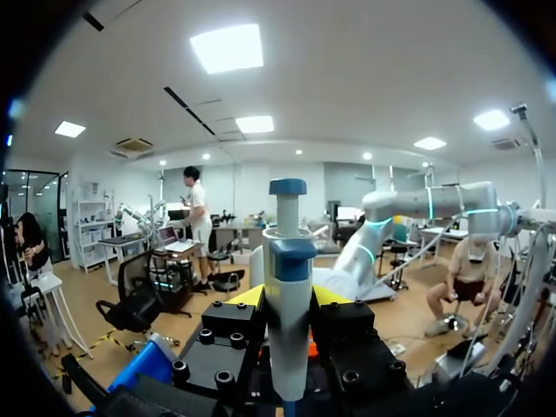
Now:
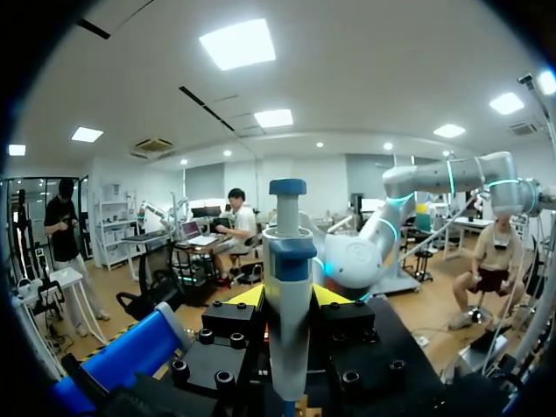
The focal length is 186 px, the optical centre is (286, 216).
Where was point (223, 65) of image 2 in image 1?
[210, 68]
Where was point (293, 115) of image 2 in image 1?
[275, 122]
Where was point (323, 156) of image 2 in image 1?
[301, 163]
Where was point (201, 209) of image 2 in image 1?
[178, 212]
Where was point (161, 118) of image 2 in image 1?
[143, 118]
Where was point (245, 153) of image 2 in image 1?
[224, 157]
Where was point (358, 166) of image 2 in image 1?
[336, 174]
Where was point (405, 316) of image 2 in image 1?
[380, 324]
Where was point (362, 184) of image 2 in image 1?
[339, 192]
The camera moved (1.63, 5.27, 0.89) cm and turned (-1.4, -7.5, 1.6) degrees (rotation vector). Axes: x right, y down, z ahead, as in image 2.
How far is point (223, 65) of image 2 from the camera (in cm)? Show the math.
In image 1: (210, 68)
Lens distortion: too large to triangulate
Depth by eye ~ 131.5 cm
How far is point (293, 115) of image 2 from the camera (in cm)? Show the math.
In image 1: (275, 122)
Lens distortion: too large to triangulate
Depth by eye ~ 288.0 cm
